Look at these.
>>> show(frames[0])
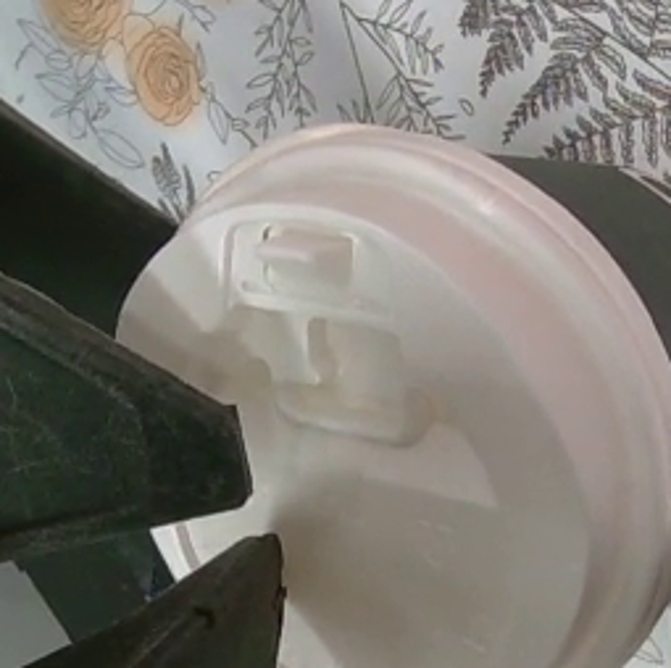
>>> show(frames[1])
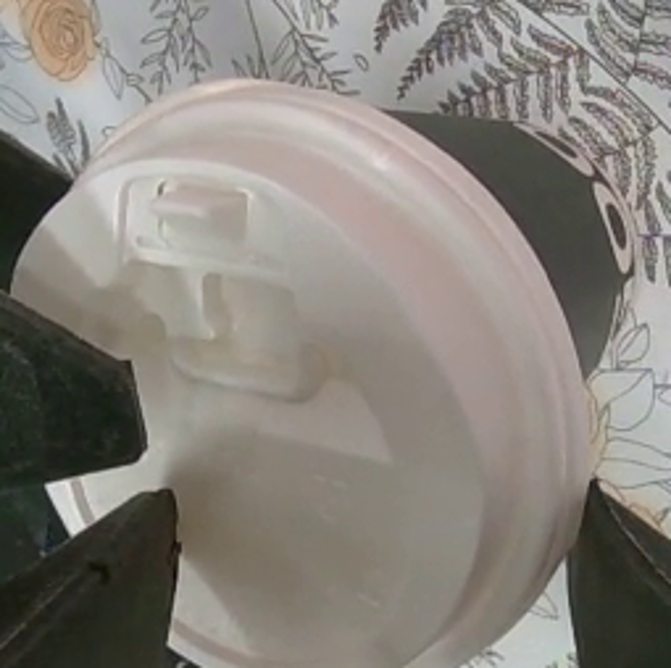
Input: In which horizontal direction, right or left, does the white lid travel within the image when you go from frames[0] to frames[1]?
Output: left
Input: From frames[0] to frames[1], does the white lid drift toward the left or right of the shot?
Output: left
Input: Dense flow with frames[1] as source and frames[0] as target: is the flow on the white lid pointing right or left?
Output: right
